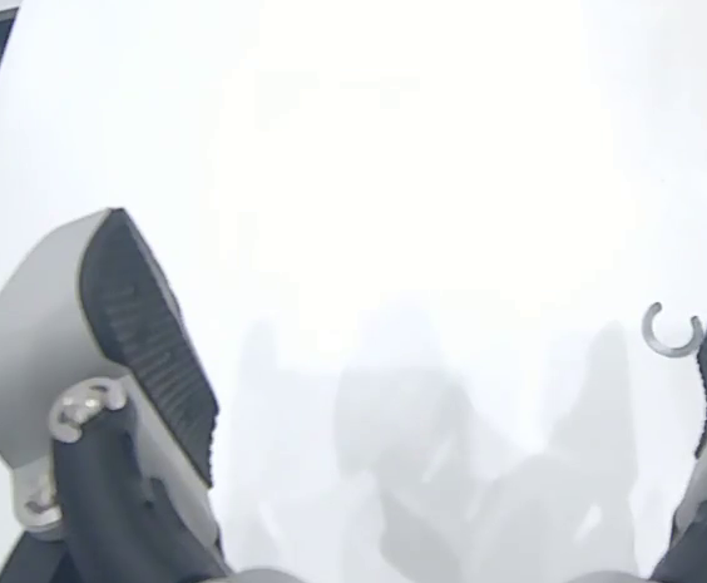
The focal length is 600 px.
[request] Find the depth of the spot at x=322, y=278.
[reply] I'd say 0.217 m.
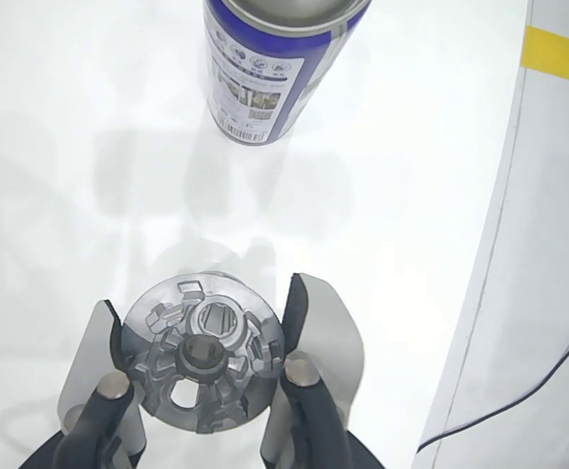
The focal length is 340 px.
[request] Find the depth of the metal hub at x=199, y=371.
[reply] I'd say 0.091 m.
